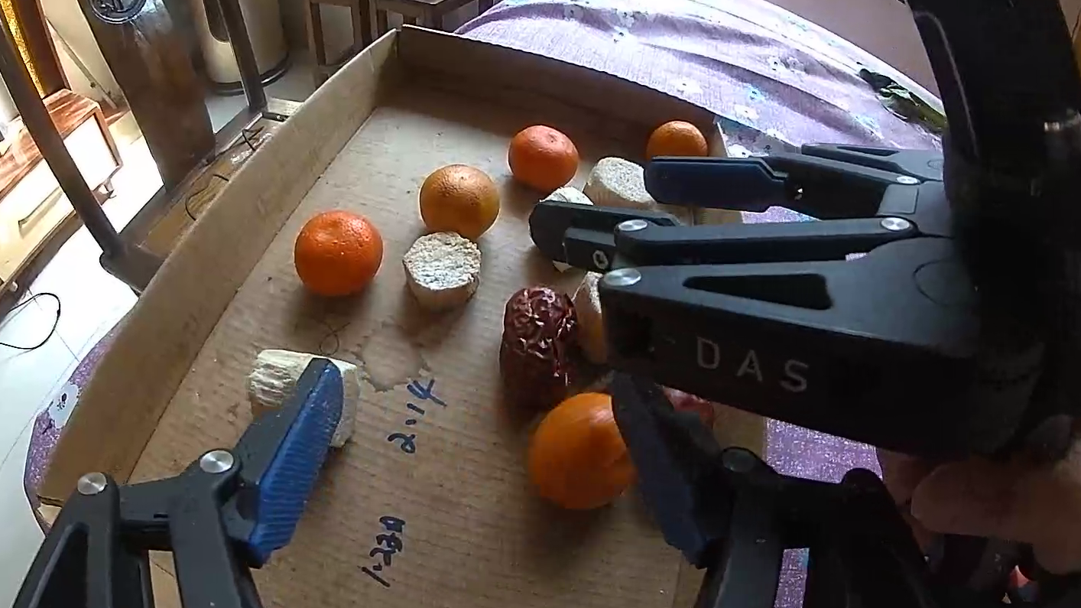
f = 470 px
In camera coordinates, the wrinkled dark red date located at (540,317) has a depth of 6 inches.
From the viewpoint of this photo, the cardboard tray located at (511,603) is 4 inches away.
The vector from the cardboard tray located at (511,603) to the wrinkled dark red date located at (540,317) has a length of 4 inches.
